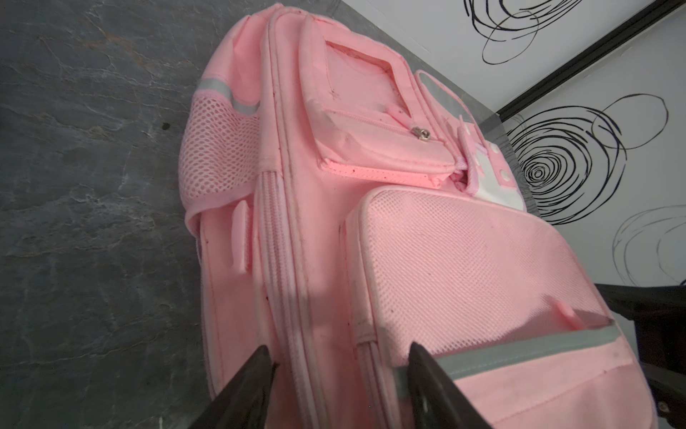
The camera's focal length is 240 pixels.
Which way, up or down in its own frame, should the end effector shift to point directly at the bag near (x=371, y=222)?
You'd move up.
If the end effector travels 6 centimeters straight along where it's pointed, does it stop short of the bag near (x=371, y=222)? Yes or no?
No
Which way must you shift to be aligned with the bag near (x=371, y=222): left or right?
Right for the bag near (x=371, y=222).
